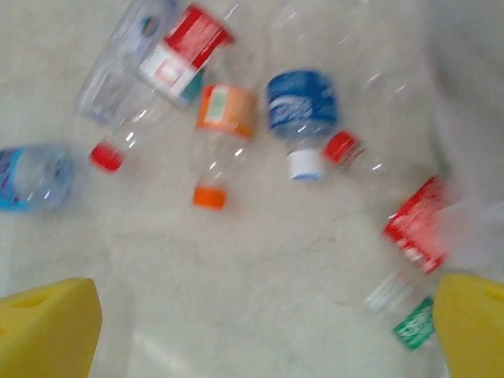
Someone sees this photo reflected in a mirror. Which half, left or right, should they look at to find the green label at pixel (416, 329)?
left

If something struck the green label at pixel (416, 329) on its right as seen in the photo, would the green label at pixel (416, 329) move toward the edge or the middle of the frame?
the middle

